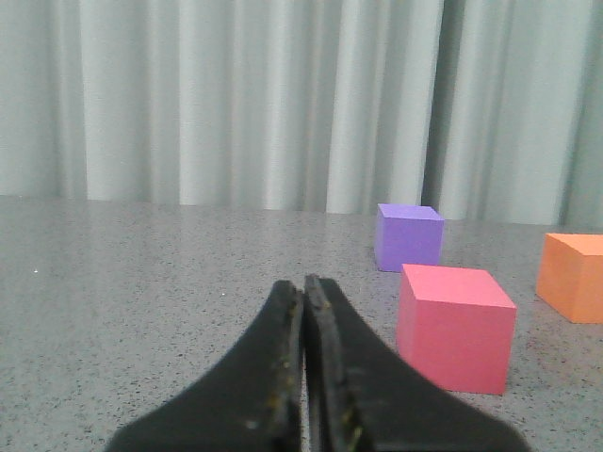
which is nearer, the point at (139, 284) or the point at (107, 190)
1: the point at (107, 190) 2: the point at (139, 284)
Answer: 2
200 centimetres — is the point at (550, 31) closer than that to the camera?
1: Yes 2: No
Answer: 1
Please tell me the depth of the point at (497, 264) as seen from the camera.
1: 12 centimetres 2: 20 centimetres 3: 53 centimetres 4: 33 centimetres
Answer: 3
What's the camera's distance to the point at (336, 149)?
1: 70 centimetres 2: 142 centimetres
Answer: 1
